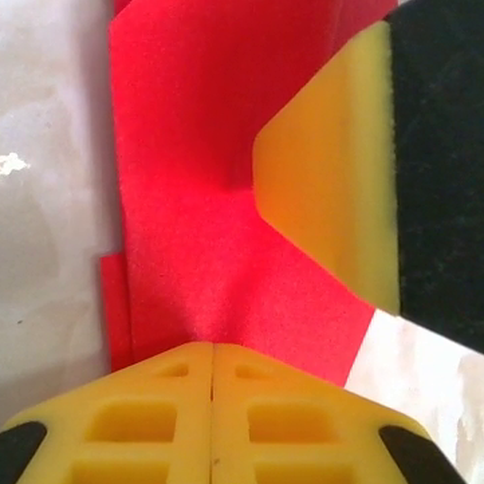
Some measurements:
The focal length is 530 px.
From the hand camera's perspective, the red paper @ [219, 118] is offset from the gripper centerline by 4 centimetres up.
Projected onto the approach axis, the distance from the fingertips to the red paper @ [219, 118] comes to 3 centimetres.
